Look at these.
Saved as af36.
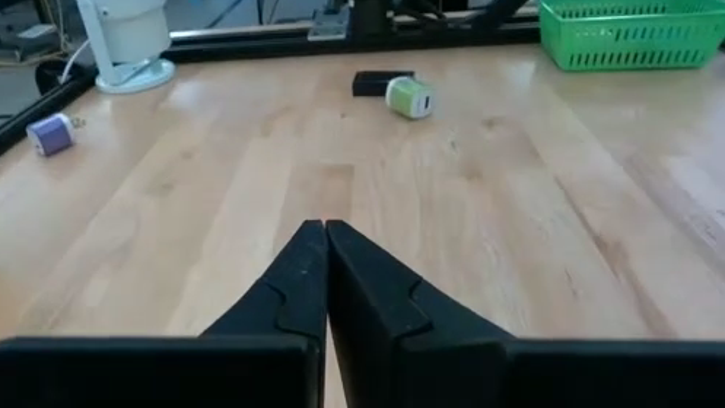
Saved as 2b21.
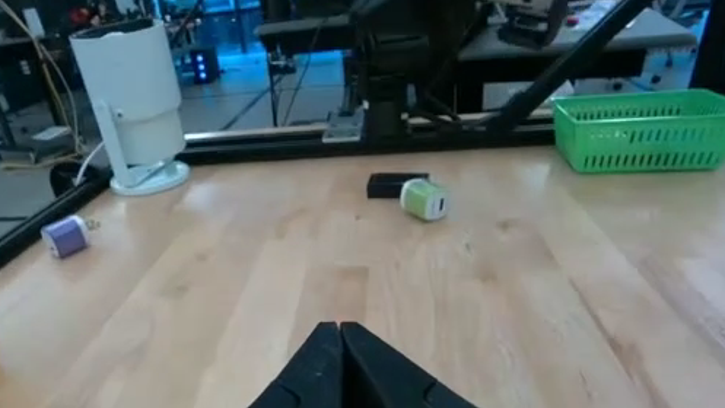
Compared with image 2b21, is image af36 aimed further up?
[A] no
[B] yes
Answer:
[A] no
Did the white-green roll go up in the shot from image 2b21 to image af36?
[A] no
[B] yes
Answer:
[B] yes
